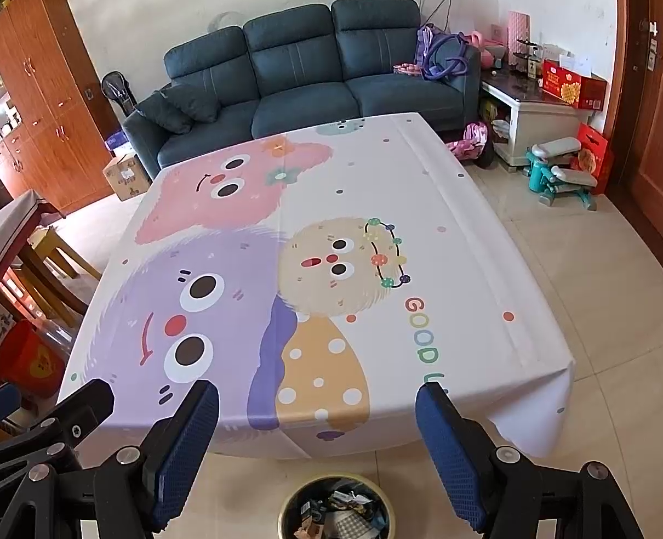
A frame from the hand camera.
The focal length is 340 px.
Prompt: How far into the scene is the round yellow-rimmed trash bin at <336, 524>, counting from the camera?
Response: roughly 61.4 centimeters

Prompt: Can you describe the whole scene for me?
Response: This is a living room with pale floor tiles, where a large table is covered by a white cloth printed with fluffy cartoon characters. A dark blue-grey sofa stands against the back wall, with wooden cabinets to the left and a low cabinet holding various items to the right. Black gripper parts with blue pads reach in from the bottom, and a round bin full of rubbish sits on the floor between them.

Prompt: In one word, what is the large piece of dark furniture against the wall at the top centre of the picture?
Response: Sofa

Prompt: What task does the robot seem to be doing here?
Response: It's not certain, but with its open, empty grippers beside a cloth-covered table, it may be about to adjust the tablecloth or clear up nearby.

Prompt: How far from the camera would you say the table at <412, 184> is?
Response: roughly 52.9 centimeters

